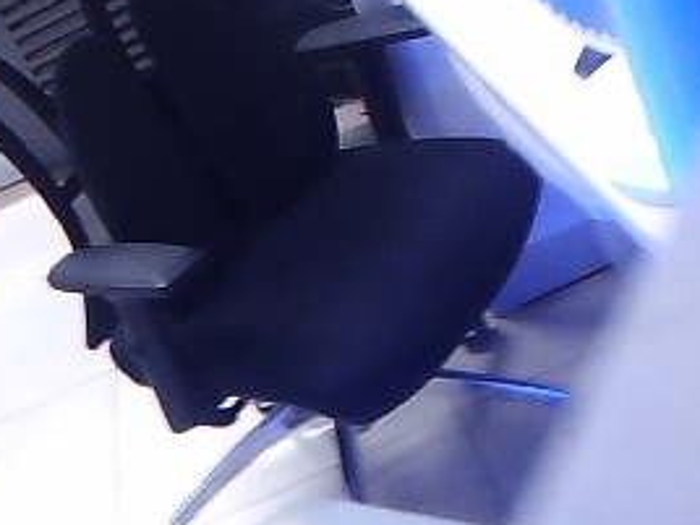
depth at the office chair located at (x=238, y=171): 1.4 m
range to the point at (x=419, y=432): 1.5 m
foreground pick, the point at (x=419, y=103) vs the point at (x=220, y=314): The point at (x=220, y=314)
the point at (x=461, y=139) depth value: 1.4 m
less depth (the point at (x=366, y=296) vs the point at (x=343, y=474)): The point at (x=366, y=296)
measured depth of the point at (x=466, y=421): 1.5 m
